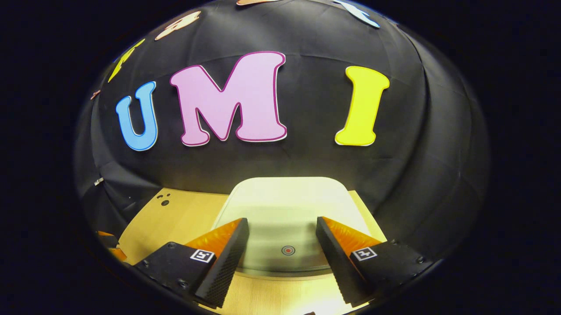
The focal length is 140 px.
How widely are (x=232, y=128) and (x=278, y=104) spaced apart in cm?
14.9

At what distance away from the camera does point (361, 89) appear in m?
0.30

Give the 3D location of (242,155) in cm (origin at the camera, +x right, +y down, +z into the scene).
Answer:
(-12.1, -2.5, 43.7)

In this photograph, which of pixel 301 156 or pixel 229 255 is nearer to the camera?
pixel 229 255

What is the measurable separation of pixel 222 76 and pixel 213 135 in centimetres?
20.3

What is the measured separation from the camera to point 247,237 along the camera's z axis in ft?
0.44

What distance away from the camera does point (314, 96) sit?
33.1 cm

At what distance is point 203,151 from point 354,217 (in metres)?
0.46

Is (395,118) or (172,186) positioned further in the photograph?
(172,186)

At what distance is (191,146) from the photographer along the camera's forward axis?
405 mm

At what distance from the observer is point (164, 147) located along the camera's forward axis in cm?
39.7

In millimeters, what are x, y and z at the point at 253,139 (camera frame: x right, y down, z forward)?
(-79, -73, 400)

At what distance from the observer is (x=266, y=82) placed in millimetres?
305

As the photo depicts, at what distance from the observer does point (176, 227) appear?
1.277 ft

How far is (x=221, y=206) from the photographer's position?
0.54 meters

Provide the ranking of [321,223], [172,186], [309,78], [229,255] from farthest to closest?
1. [172,186]
2. [309,78]
3. [321,223]
4. [229,255]

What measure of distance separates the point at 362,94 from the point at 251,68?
12.50 inches

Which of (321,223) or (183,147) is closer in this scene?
(321,223)

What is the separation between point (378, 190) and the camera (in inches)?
22.26

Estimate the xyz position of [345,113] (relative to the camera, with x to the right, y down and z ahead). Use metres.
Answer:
(0.187, -0.159, 0.357)

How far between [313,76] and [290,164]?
12.45 inches

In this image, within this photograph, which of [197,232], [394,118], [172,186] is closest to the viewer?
[394,118]

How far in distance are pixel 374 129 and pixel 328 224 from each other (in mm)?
417
